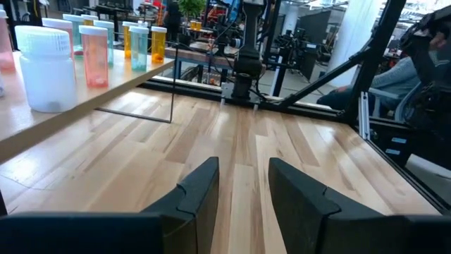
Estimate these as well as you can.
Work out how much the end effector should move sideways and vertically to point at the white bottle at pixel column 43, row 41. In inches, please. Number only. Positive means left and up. [+5.6, +2.3]
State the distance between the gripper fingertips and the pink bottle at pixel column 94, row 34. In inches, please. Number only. 8.7
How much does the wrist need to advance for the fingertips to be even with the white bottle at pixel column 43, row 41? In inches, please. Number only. 3.0
